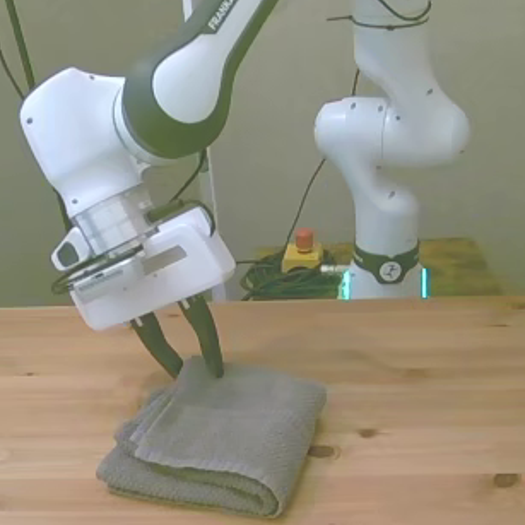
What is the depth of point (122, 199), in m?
0.682
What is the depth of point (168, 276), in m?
0.711
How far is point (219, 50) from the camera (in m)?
0.635
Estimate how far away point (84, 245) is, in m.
0.704
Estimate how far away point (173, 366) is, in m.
0.783
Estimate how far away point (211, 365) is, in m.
0.754
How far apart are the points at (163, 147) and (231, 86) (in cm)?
9.0
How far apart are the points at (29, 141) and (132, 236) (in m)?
0.136
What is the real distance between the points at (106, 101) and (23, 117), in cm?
8.4
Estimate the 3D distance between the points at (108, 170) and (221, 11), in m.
0.187
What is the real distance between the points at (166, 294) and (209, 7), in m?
0.283
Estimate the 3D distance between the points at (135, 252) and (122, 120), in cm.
13.0
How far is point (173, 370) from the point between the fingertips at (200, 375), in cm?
3.2
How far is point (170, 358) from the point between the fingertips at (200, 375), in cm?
4.1
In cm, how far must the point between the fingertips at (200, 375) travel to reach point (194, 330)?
6.4
